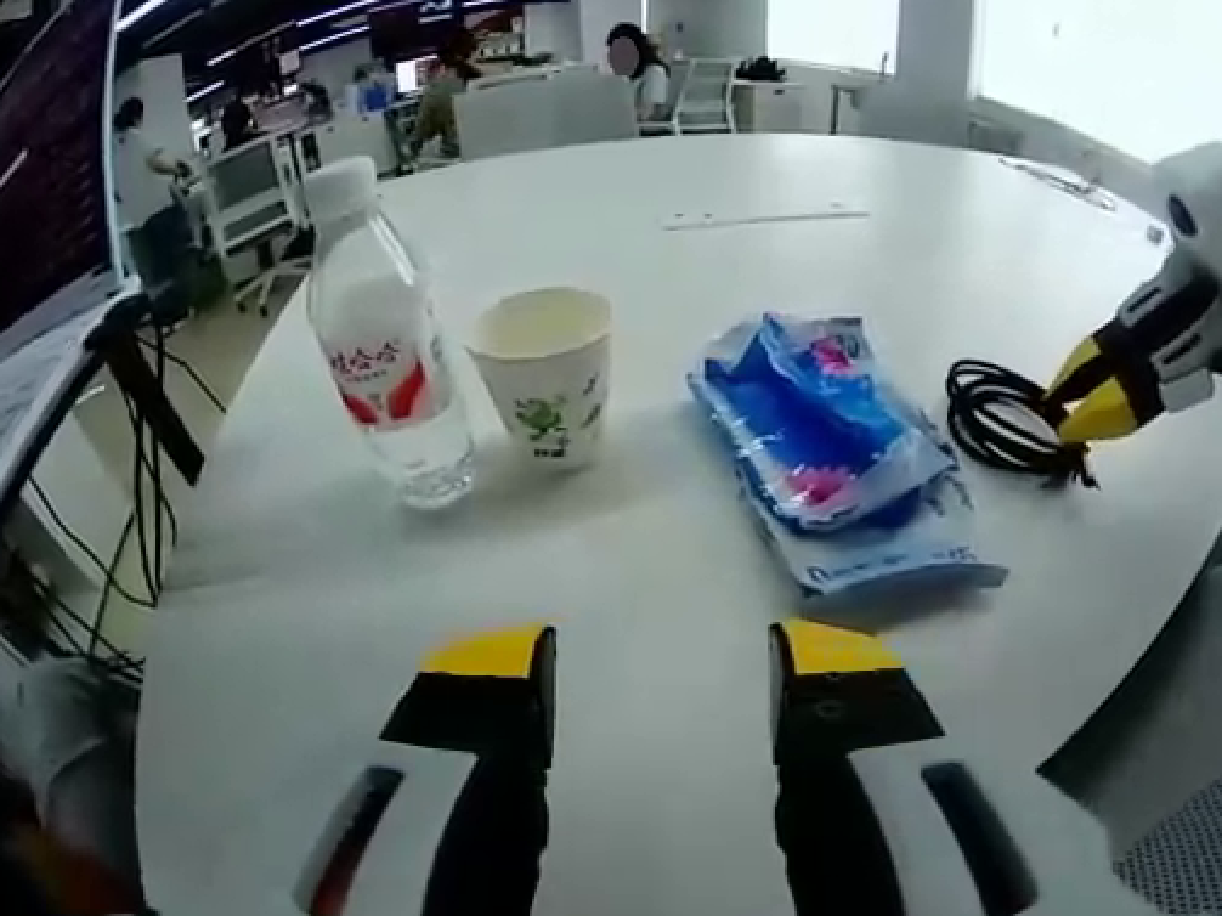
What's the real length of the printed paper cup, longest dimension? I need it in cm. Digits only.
8.8
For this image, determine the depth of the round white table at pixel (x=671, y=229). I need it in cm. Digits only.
56.0
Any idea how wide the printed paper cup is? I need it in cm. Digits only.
6.1
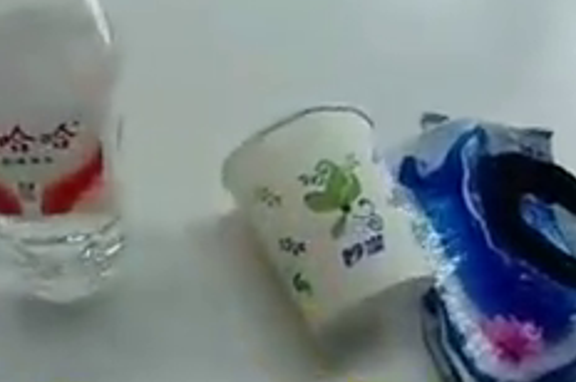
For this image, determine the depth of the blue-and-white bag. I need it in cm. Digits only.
21.0
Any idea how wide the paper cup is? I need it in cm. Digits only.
6.0
